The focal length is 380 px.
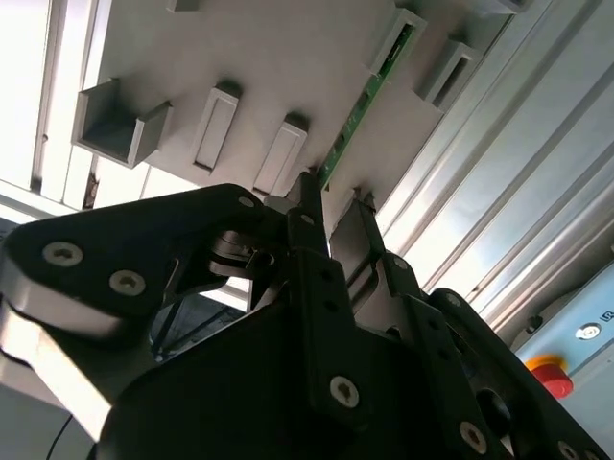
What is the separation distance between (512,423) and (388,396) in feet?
0.129

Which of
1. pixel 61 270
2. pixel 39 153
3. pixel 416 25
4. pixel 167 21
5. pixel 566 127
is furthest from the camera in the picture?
pixel 39 153

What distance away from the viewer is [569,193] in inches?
10.72

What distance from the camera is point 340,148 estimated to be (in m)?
0.242

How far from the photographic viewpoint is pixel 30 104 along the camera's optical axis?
258 mm

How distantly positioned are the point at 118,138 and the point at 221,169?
67 mm

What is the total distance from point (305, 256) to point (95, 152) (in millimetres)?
187

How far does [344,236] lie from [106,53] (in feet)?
0.640

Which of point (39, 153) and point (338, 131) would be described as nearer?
point (338, 131)

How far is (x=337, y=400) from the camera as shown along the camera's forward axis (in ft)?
0.207

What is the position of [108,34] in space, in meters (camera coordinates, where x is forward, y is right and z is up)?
(0.227, -0.119, 0.116)

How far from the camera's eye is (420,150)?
0.261 m

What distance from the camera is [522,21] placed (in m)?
0.218

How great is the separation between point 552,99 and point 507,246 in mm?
114

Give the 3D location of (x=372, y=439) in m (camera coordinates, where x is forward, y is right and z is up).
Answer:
(0.067, 0.012, -0.038)

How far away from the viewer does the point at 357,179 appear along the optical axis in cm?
26.8

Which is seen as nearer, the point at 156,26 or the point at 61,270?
the point at 61,270

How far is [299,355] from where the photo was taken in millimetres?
72

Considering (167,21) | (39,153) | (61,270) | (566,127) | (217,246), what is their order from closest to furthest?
(61,270) < (217,246) < (167,21) < (566,127) < (39,153)

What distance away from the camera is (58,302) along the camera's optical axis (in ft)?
0.211

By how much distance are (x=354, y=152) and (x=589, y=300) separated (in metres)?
0.205

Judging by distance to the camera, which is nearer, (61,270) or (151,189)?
(61,270)

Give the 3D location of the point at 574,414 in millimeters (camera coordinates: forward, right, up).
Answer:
(355, 254, -177)
